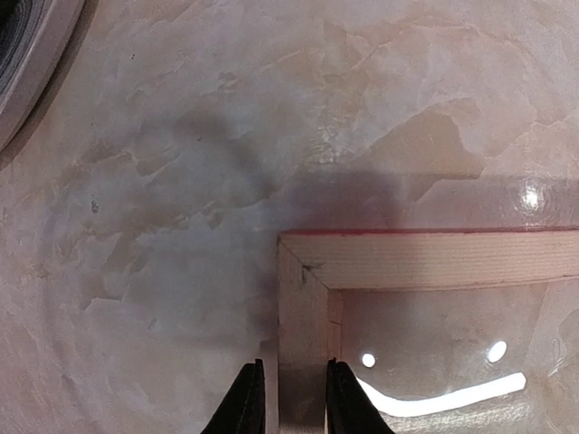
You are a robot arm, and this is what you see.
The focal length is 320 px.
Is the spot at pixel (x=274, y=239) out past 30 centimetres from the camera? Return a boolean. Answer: false
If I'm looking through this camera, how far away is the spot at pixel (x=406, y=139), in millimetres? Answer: 103 millimetres or so.
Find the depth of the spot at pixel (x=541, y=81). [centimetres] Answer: Looks like 9.4 centimetres.
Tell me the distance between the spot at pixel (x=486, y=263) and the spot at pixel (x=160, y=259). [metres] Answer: Just about 0.114 metres.
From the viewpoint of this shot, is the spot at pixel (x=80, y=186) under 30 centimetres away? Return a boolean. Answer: true
